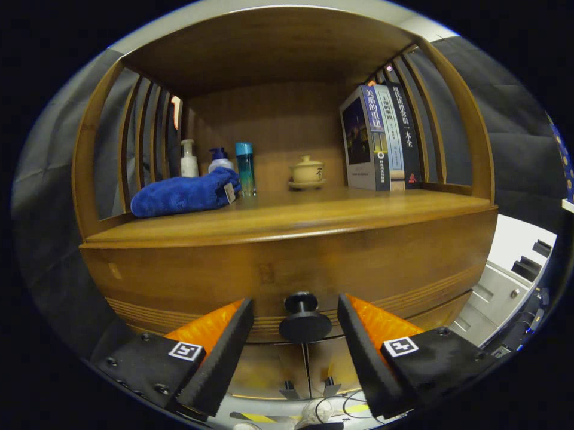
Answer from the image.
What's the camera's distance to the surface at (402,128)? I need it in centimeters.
30.6 cm
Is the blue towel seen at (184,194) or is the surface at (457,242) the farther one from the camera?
the blue towel seen at (184,194)
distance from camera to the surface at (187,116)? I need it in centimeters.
48.3 cm
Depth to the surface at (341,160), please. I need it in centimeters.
53.0 cm
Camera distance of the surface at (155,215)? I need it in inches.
11.1 in
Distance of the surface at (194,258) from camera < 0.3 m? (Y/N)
Y
